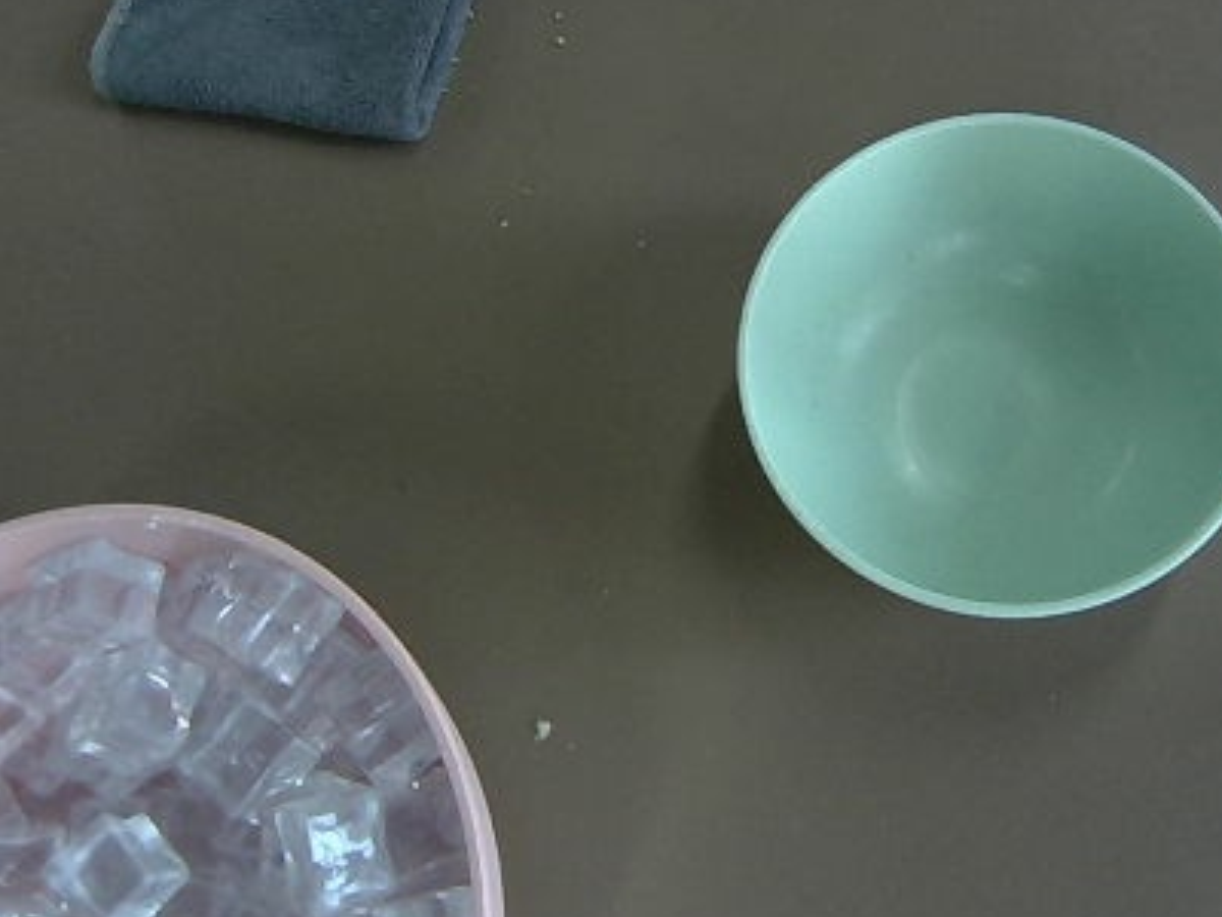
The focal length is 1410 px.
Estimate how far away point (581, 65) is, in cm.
47.3
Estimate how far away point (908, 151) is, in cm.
38.5
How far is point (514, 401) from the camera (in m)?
0.43
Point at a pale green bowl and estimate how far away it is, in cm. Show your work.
Location: (1012, 374)
Opposite edges: (1008, 114), (1008, 615)
Apparent size = 615 − 114 = 501 px
Real size ≈ 13.3 cm
Depth = focal length × real size ÷ apparent size = 1410 × 13.3 ÷ 501 = 37.4 cm
